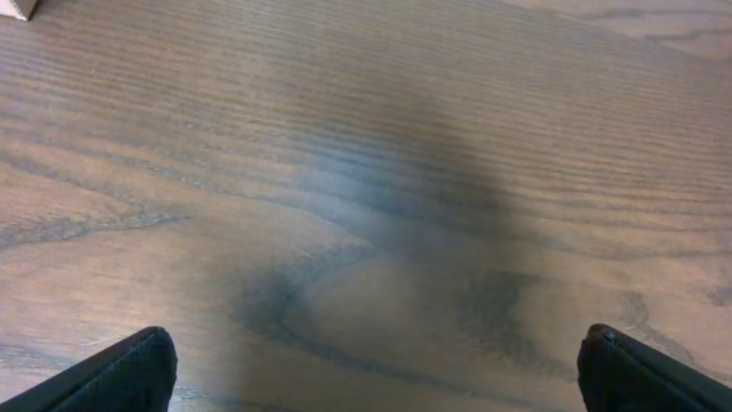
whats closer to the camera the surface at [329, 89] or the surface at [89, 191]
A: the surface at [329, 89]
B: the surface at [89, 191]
B: the surface at [89, 191]
